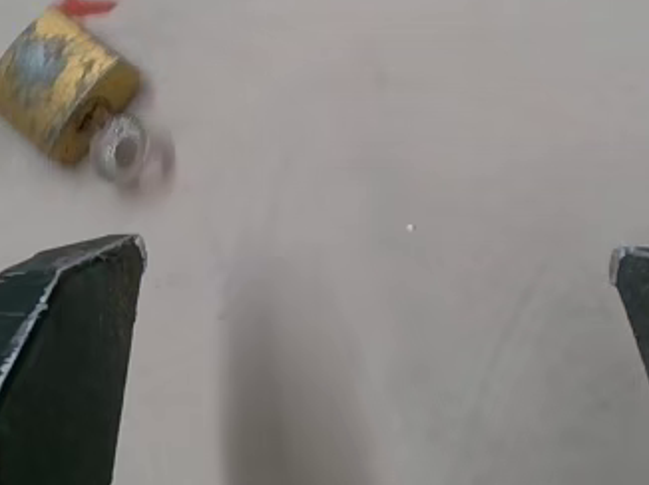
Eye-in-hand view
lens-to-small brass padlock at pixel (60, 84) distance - 152 mm
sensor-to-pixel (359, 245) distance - 129 mm
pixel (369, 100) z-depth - 139 mm
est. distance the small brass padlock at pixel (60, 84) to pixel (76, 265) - 84 mm
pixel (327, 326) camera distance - 126 mm
